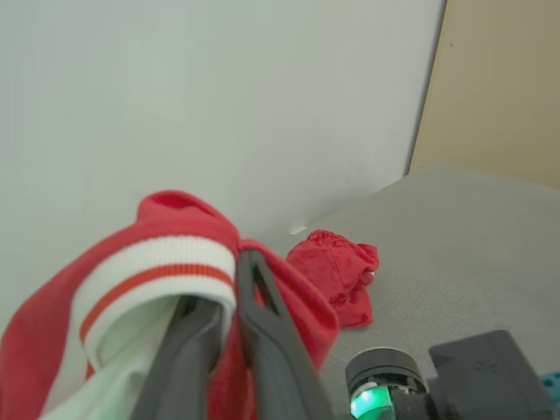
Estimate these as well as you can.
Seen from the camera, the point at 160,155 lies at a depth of 736 millimeters.
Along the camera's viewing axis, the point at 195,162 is 817 millimeters out.
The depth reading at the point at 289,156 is 1090 millimeters.
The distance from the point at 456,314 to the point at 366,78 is 916 millimeters.
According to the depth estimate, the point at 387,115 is 1511 millimeters from the camera.
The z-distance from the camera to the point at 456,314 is 606 millimeters.
